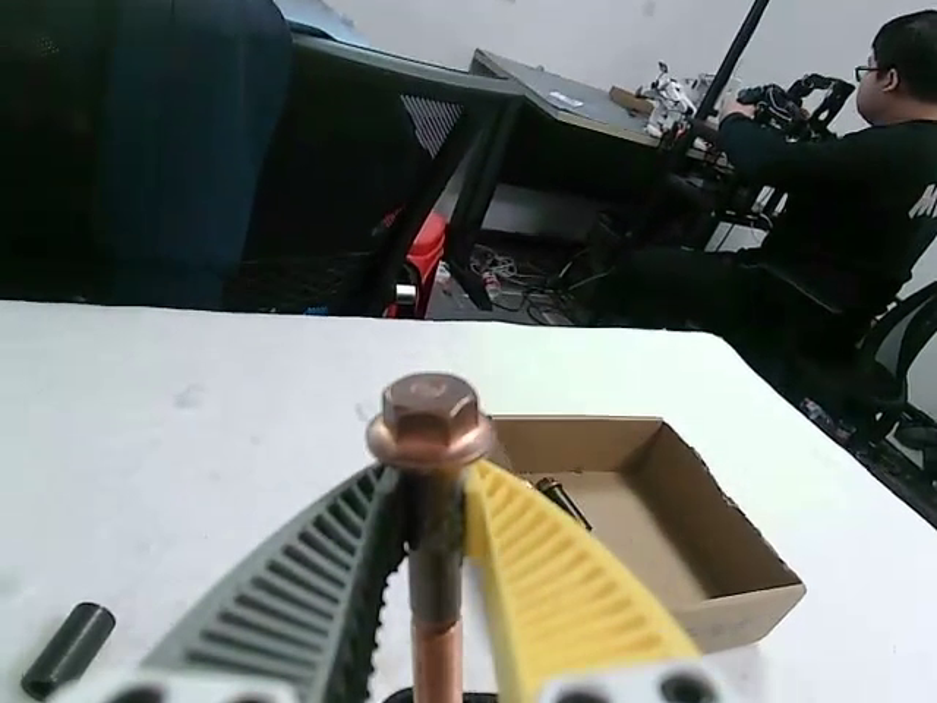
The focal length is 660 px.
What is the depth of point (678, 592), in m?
0.394
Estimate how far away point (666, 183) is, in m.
1.535
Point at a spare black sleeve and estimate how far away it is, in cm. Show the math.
Position in the image: (66, 648)
Endpoints: (51, 640), (86, 666)
Apparent size = sqrt((86 - 51)^2 + (666 - 640)^2) = 44 px
True size: about 1.6 cm
Distance = focal length * true size / apparent size = 660 * 1.6 / 44 = 24.0 cm
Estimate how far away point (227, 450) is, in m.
0.359
